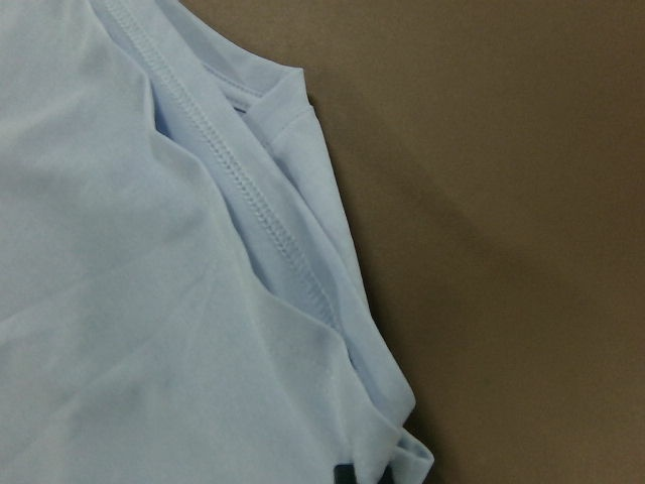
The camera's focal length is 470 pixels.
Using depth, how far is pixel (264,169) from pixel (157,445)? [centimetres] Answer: 13 cm
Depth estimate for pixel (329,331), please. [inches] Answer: 7 in
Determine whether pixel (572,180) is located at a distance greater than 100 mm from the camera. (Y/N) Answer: Y
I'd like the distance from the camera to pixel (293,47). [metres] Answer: 0.21 m
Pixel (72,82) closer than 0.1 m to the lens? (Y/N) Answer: N
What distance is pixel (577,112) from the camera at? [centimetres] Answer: 19 cm
